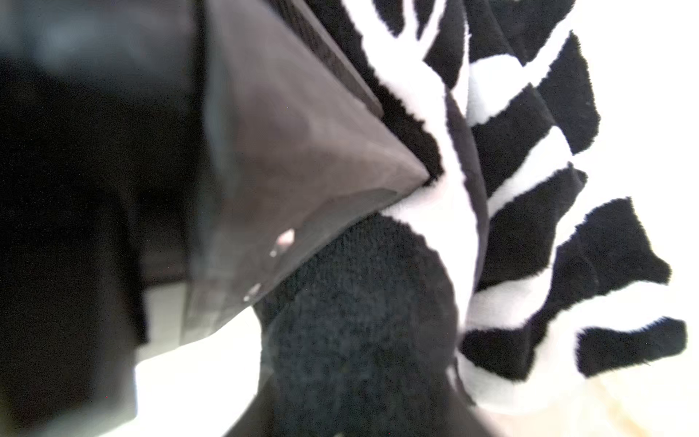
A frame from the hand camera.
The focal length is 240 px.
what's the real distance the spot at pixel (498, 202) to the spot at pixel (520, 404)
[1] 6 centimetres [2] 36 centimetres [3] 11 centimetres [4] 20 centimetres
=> [3]
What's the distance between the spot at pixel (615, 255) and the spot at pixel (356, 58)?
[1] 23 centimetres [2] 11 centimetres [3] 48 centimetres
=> [1]
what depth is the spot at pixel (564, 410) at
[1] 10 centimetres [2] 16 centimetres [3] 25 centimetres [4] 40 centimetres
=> [2]
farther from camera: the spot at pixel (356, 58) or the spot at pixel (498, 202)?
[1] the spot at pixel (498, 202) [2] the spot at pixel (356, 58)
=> [1]
